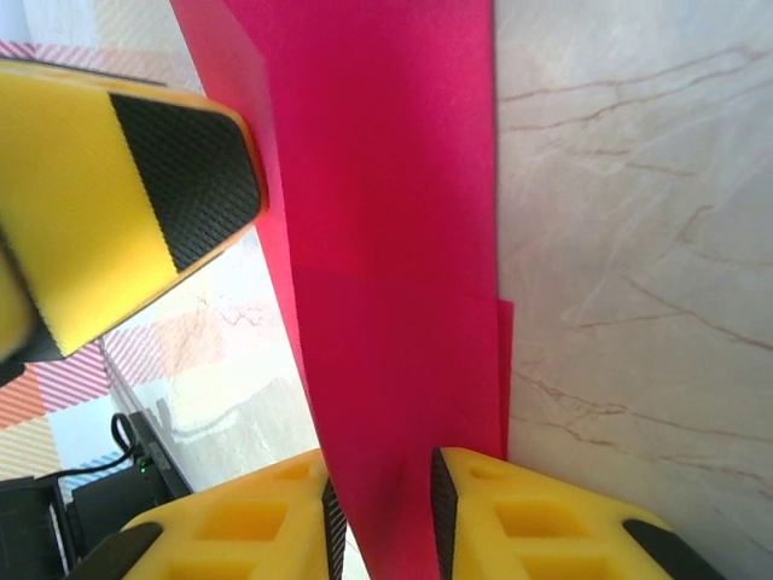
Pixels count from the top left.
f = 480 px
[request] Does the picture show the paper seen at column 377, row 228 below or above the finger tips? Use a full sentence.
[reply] In the picture, the paper seen at column 377, row 228 is above the finger tips.
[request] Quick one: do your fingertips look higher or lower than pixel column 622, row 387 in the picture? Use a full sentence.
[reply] The fingertips are lower in the picture.
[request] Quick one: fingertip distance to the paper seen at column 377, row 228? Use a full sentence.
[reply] The gap between the jaw tips and the paper seen at column 377, row 228 is about 48 millimetres.
